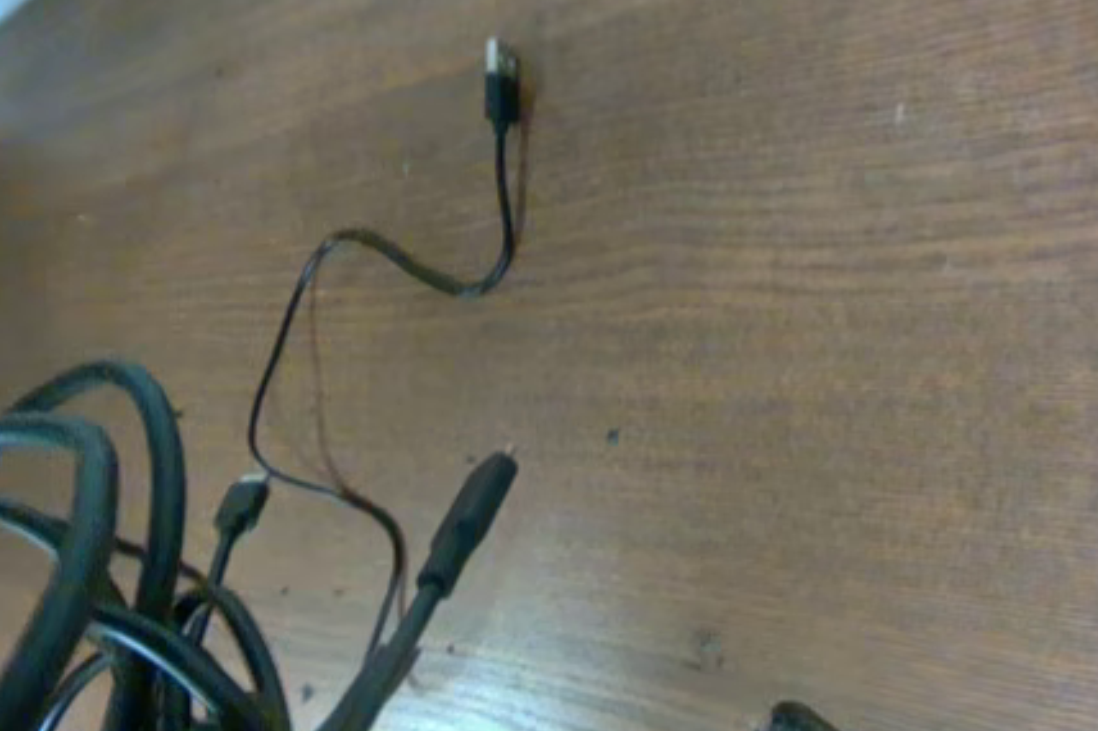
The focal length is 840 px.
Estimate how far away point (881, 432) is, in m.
0.239
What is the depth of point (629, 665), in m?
0.294
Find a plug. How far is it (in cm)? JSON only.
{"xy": [498, 60], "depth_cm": 31.2}
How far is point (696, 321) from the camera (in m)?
0.274
